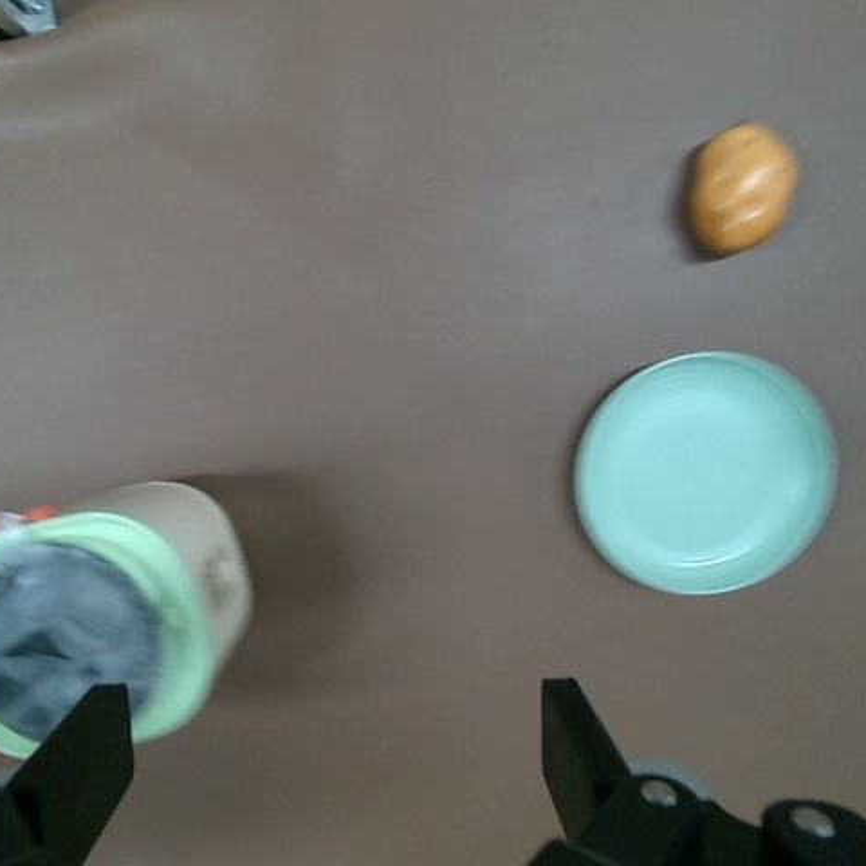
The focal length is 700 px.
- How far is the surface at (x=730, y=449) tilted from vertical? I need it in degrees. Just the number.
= 89
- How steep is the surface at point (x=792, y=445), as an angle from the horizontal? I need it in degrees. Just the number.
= 21
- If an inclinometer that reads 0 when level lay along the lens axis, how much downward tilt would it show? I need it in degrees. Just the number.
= 82
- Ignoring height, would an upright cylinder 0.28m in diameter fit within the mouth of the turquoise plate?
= no
